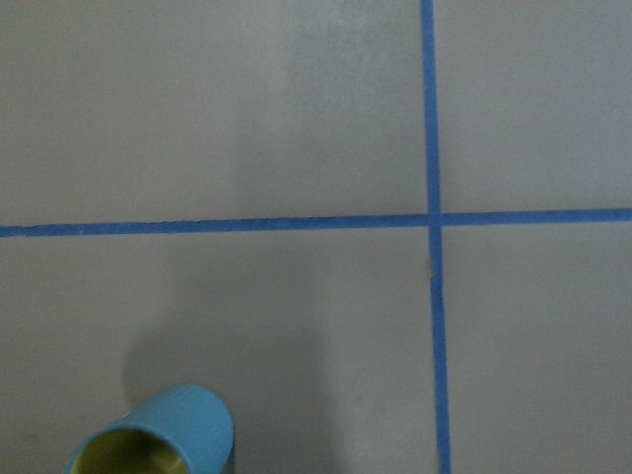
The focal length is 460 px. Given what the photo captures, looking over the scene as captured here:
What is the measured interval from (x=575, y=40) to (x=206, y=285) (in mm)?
349

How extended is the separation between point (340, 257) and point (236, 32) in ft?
0.666

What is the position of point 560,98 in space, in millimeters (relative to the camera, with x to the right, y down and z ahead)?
(189, -107, 354)

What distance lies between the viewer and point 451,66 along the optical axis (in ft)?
1.184

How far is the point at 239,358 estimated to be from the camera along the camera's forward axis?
0.364 meters

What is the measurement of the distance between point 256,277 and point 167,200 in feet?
0.318

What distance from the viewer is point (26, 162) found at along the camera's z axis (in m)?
0.384

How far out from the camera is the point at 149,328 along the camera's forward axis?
37.1cm

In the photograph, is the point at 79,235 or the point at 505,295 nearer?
the point at 505,295

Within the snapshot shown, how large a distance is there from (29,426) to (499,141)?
445 mm

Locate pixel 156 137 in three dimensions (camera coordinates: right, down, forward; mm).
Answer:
(-132, -81, 376)

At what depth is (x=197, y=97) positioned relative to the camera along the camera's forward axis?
37.5 centimetres

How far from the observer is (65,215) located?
380mm

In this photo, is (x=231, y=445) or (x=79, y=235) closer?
(x=231, y=445)

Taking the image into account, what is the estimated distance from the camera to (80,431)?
37.2 cm

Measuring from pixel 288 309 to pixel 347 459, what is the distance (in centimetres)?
12.4

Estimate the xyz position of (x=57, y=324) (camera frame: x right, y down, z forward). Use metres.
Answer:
(-0.214, 0.073, 0.377)

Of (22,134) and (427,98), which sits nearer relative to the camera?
(427,98)

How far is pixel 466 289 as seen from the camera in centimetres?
35.3

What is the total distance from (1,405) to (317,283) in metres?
0.283

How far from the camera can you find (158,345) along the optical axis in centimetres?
37.0
